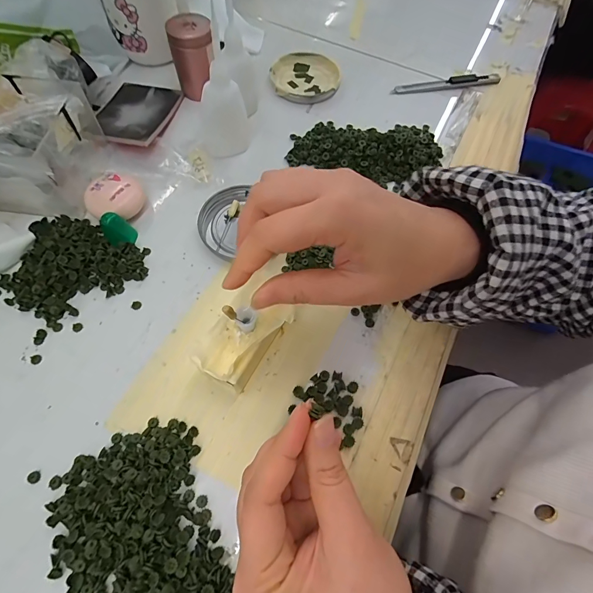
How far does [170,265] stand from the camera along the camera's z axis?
29.5 cm

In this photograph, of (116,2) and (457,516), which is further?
(116,2)

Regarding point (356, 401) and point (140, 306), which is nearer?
point (356, 401)

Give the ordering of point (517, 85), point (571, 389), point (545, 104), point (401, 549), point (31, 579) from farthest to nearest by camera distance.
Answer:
point (545, 104), point (517, 85), point (401, 549), point (571, 389), point (31, 579)

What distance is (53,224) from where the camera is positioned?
30.5 cm

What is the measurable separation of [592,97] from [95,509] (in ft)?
4.787

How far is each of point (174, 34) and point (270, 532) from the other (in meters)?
0.412

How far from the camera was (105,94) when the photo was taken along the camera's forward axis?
38.6 centimetres

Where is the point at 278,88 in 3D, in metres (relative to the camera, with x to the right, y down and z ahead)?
(-0.021, -0.233, 0.389)

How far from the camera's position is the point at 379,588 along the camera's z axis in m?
0.149

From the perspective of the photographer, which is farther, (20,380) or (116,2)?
(116,2)

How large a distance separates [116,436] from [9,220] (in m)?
0.218

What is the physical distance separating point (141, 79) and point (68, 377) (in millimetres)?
349

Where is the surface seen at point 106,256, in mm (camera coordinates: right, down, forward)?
(-155, -32, 284)

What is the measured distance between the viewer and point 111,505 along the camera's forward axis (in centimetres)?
20.8

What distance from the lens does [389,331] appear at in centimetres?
27.7

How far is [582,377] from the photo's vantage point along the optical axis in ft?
0.813

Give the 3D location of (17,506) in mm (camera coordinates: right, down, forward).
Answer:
(-172, 130, 215)

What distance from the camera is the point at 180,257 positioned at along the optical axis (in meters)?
0.299

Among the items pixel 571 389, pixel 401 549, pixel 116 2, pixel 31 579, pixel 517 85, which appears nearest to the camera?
pixel 31 579

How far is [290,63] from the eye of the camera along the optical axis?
1.358ft

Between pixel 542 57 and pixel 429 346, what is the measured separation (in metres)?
0.461

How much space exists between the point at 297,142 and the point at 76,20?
0.900ft
